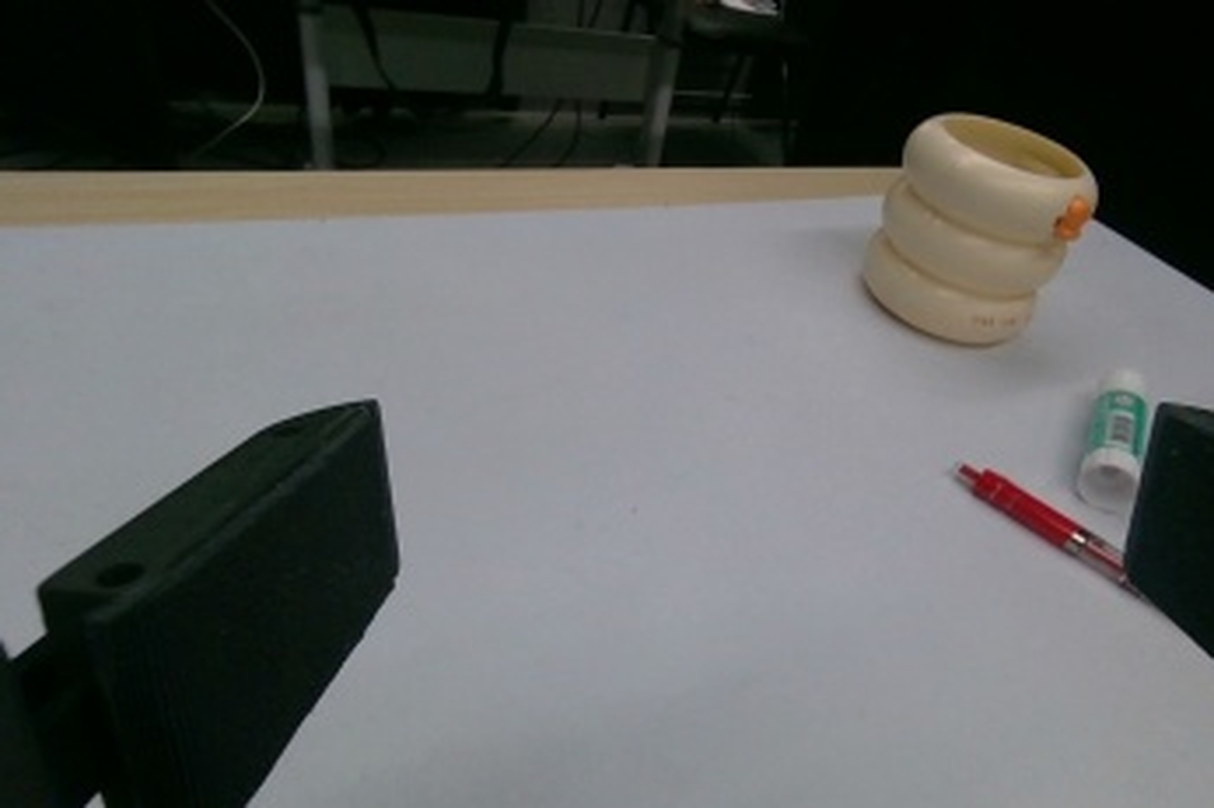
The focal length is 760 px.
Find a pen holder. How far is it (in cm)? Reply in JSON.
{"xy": [991, 197], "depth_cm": 37.1}
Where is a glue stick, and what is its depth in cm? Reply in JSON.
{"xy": [1110, 477], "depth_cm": 33.1}
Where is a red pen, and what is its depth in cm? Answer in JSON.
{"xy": [984, 480], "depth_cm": 32.6}
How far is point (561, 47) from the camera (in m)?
1.636
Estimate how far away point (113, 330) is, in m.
0.288
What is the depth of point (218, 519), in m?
0.063
